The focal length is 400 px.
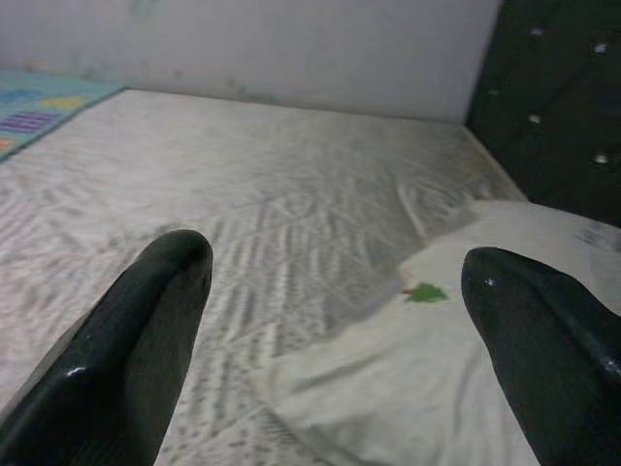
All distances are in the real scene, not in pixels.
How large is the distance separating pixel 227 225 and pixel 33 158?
1.740 feet

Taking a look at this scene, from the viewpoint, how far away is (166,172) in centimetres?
91.0

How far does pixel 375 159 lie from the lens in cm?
108.3

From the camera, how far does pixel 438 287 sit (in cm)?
45.4

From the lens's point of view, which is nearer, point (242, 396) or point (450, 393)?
point (450, 393)

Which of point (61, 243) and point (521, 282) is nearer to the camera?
point (521, 282)

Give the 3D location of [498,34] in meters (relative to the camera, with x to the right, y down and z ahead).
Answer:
(0.559, -0.601, 1.192)

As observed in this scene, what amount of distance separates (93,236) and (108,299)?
72.0 cm

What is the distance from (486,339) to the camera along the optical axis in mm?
90

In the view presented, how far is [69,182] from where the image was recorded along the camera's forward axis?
2.752ft

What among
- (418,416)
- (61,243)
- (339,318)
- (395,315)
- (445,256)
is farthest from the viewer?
(61,243)

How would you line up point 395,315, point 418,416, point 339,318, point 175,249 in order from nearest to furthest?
point 175,249 → point 418,416 → point 395,315 → point 339,318

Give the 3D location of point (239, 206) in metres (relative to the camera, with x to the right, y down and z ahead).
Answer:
(-0.156, -0.054, 0.822)

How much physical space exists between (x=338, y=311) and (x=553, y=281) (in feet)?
1.782

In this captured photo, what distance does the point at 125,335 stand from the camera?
0.200 ft

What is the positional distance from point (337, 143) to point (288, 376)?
33.44 inches

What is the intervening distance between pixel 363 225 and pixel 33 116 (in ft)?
3.206

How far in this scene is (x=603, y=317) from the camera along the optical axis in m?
0.065

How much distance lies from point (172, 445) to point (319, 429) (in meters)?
0.162

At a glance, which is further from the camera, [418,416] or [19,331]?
[19,331]

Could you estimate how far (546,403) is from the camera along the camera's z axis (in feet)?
0.226

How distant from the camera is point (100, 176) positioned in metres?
0.872

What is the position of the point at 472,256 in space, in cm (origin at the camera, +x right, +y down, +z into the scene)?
(4.0, 0.6, 10.0)
